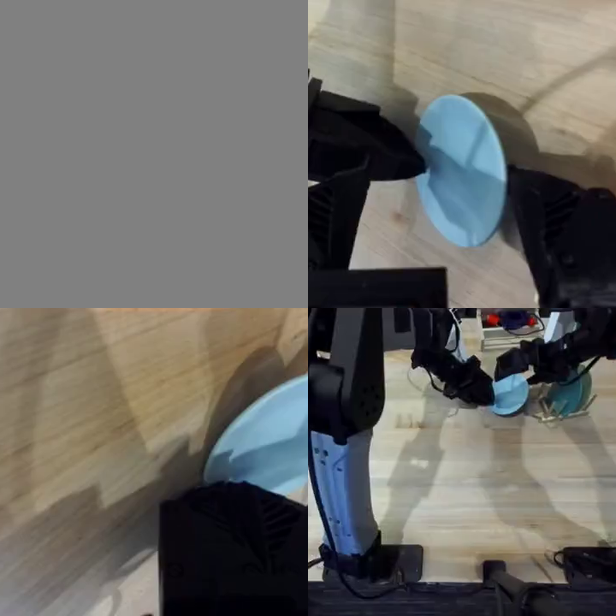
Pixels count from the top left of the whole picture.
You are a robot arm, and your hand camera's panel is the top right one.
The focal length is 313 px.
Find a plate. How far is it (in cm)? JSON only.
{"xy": [461, 179], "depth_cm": 23.6}
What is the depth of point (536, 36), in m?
0.22
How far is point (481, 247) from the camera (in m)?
0.27
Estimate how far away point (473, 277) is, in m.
0.28
